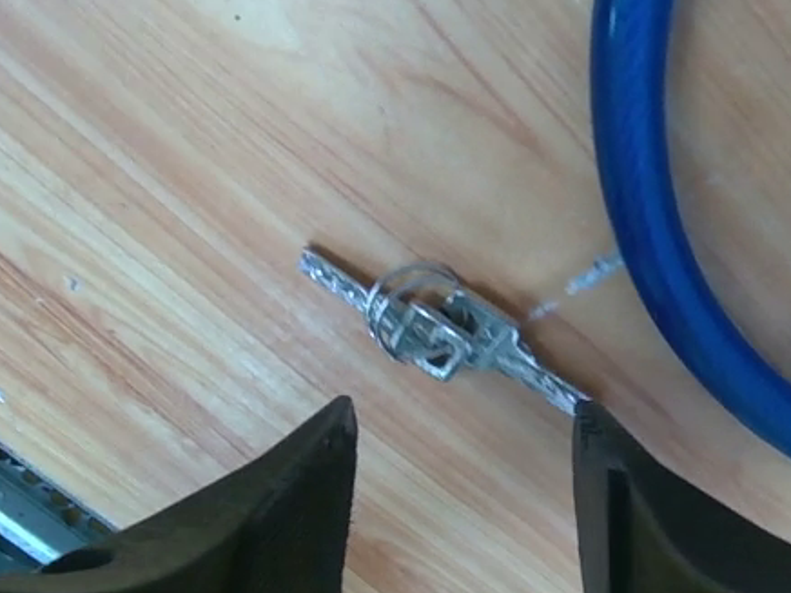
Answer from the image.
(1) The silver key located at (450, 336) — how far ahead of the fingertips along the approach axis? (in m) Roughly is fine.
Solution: 0.02 m.
